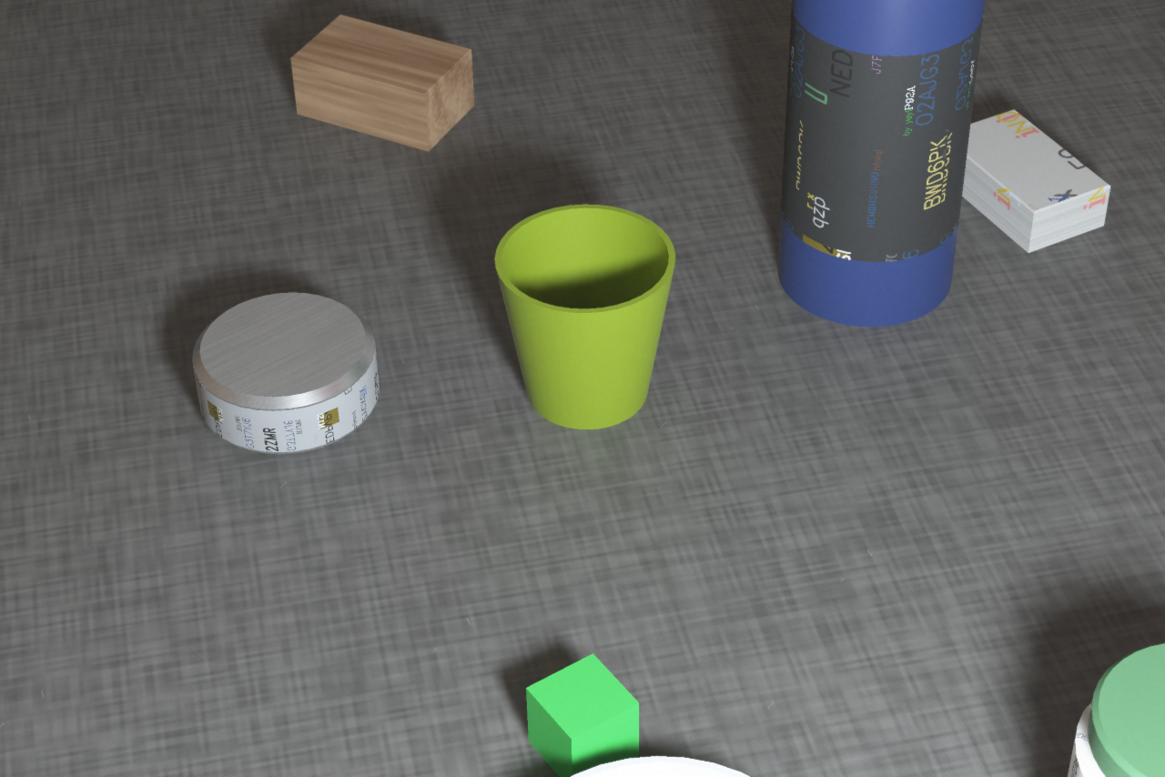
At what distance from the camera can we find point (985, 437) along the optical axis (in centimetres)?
102.2

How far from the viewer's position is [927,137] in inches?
40.05

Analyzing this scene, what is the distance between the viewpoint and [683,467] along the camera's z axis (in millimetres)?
1009

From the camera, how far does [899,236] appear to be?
105.0 cm

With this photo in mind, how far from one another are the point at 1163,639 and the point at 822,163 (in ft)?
0.893

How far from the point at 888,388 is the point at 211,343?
0.320 meters

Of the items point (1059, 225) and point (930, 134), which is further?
point (1059, 225)

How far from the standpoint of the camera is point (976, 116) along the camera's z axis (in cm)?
122.5

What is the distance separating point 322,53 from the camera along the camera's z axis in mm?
1216

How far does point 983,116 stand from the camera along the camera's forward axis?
4.020 ft

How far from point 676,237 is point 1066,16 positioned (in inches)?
12.60

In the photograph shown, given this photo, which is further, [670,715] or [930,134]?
[930,134]

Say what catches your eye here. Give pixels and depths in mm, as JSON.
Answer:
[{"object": "box", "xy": [1030, 183], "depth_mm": 1130}, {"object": "block", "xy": [383, 82], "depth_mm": 1193}]

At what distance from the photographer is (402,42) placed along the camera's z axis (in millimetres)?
1224

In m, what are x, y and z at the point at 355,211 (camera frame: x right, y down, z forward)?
(-0.120, -0.094, 1.166)

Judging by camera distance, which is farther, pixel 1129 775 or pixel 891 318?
pixel 891 318

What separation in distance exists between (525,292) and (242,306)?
13.6 centimetres

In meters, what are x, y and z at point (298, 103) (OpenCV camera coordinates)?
(-0.159, -0.159, 1.232)
